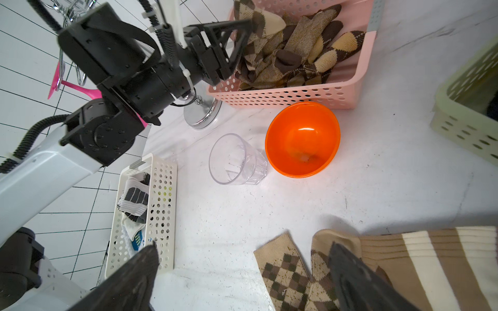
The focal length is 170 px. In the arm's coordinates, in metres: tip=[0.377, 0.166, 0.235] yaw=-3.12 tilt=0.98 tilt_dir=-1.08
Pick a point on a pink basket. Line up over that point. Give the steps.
Pink basket: pixel (338, 94)
Spot straight below the gripper: (320, 239)
Error right in the picture ≈ 0.059 m
Error up in the picture ≈ 0.176 m
Picture right, in the arm's axes = (cos(yaw), sin(yaw)) = (cos(-3.12), sin(-3.12)) = (-1.000, -0.022)
Picture up, in the arm's axes = (-sin(yaw), cos(yaw)) = (0.022, -1.000)
Move = error right · picture right + error up · picture up = 0.059 · (-1.000, -0.022) + 0.176 · (0.022, -1.000) = (-0.055, -0.177) m
Target = tip + move = (0.377, 0.166) + (-0.055, -0.177) = (0.322, -0.011) m
Distance to move = √((-0.055)² + (-0.177)²) = 0.185 m
Already lined up (within 0.02 m)? 0.185 ≥ 0.02, so no
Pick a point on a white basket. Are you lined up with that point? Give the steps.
White basket: pixel (161, 209)
Spot straight below the gripper: (320, 239)
Error right in the picture ≈ -0.376 m
Error up in the picture ≈ 0.055 m
Picture right, in the arm's axes = (cos(yaw), sin(yaw)) = (cos(-3.12), sin(-3.12)) = (-1.000, -0.022)
Picture up, in the arm's axes = (-sin(yaw), cos(yaw)) = (0.022, -1.000)
Move = error right · picture right + error up · picture up = -0.376 · (-1.000, -0.022) + 0.055 · (0.022, -1.000) = (0.377, -0.047) m
Target = tip + move = (0.377, 0.166) + (0.377, -0.047) = (0.754, 0.119) m
Distance to move = √(0.377² + (-0.047)²) = 0.380 m
Lined up (within 0.02 m)? 0.380 ≥ 0.02, so no
